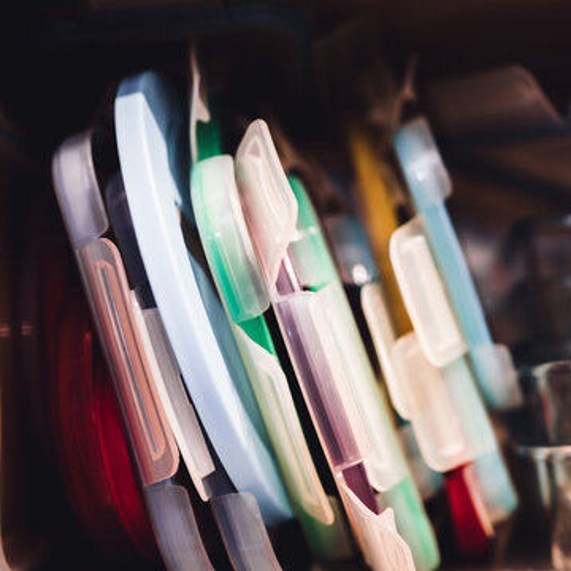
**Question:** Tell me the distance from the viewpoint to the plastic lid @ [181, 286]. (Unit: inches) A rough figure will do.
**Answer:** Roughly 13 in from the viewpoint.

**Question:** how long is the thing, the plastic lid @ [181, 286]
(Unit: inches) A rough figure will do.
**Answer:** Around 7 in, longest side.

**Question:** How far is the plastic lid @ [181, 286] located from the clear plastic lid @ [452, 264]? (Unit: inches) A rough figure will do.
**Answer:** Just about 5 in.

